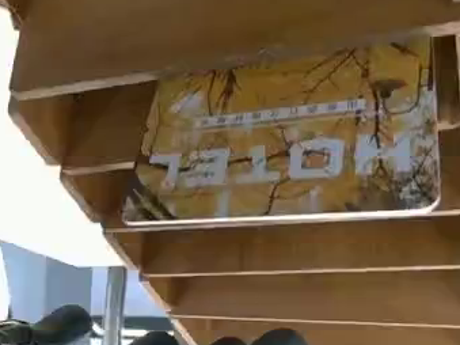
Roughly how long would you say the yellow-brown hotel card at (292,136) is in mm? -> 51 millimetres
